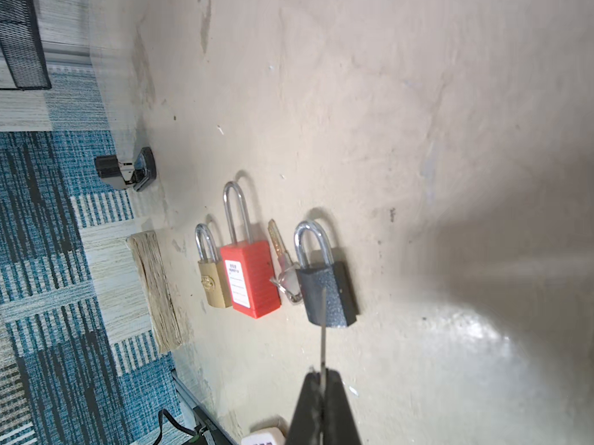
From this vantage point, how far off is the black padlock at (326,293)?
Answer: Approx. 5 in
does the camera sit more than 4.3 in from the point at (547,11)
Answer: Nope
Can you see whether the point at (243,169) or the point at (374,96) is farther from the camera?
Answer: The point at (243,169)
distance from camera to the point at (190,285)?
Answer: Approx. 16 in
